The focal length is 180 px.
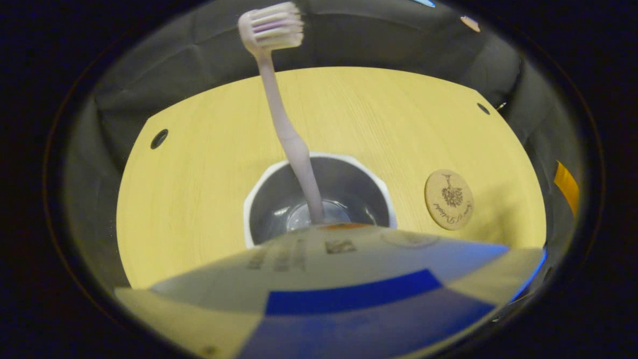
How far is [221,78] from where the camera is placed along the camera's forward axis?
1.218ft

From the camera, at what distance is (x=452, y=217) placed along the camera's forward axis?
18.6 centimetres

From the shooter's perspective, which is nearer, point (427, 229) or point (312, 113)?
point (427, 229)

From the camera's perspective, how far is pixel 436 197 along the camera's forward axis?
20.0 cm

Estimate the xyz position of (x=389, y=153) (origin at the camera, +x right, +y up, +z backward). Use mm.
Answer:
(102, 44, -234)

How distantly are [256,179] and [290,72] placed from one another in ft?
1.075

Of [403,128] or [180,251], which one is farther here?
[403,128]

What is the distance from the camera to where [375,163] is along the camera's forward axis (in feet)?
0.742

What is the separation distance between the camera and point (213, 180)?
0.222 meters

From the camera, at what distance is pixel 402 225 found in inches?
7.42

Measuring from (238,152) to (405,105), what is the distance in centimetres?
32.8

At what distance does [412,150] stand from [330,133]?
0.133 metres

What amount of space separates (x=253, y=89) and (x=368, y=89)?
250mm

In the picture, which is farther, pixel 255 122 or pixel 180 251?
pixel 255 122

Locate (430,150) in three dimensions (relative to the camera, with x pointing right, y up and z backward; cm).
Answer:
(18.3, 5.7, -23.9)

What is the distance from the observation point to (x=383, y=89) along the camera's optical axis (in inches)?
12.31

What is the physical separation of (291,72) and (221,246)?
43.6 cm

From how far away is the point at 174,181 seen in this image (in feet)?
0.725

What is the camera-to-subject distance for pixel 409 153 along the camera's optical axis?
0.771 feet

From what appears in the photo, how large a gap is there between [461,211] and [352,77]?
0.382m

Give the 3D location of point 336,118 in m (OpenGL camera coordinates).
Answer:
(0.028, 0.113, -0.266)
